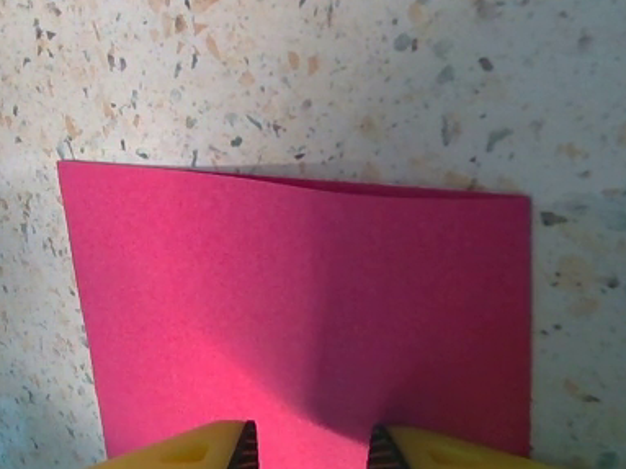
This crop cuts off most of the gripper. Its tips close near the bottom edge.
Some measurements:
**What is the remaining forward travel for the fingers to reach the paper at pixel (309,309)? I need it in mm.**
Approximately 10 millimetres

